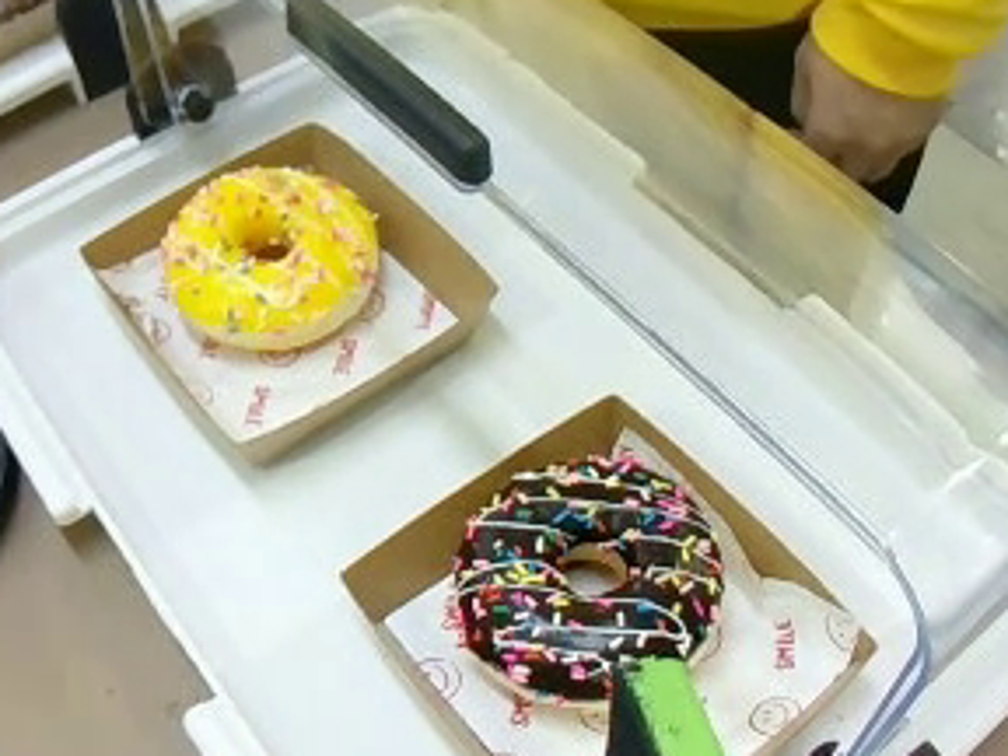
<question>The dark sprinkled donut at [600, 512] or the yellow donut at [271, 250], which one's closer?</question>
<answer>dark sprinkled donut</answer>
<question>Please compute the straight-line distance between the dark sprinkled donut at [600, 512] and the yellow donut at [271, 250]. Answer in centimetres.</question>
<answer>20.0</answer>
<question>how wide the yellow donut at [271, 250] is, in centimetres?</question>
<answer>9.6</answer>
